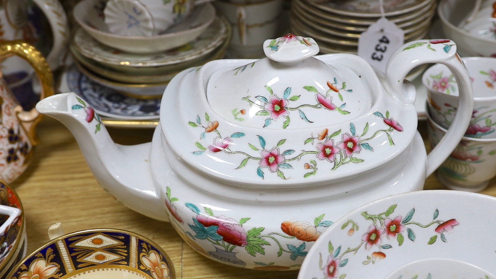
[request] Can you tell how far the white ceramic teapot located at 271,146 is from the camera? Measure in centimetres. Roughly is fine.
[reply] 46 centimetres, roughly.
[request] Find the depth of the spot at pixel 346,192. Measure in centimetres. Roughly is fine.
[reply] I'd estimate 47 centimetres.
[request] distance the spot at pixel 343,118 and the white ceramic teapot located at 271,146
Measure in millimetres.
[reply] It comes to 47 millimetres.
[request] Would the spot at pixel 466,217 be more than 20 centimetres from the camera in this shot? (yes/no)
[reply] Yes
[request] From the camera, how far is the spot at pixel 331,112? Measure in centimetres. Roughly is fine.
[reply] 47 centimetres.
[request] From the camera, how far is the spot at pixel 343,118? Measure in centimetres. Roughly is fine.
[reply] 47 centimetres or so.
